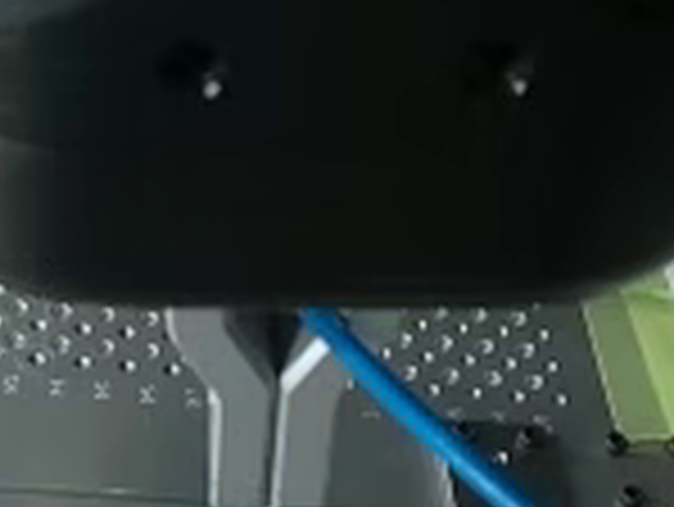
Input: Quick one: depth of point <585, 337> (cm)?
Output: 67.8 cm.
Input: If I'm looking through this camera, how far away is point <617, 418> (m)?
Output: 0.644 m.
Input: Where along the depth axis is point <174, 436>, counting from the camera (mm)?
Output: 574 mm.
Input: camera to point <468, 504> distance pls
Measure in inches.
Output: 22.8 in.
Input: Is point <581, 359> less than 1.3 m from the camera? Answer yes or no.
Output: Yes.
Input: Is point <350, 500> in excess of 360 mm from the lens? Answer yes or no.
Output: Yes.
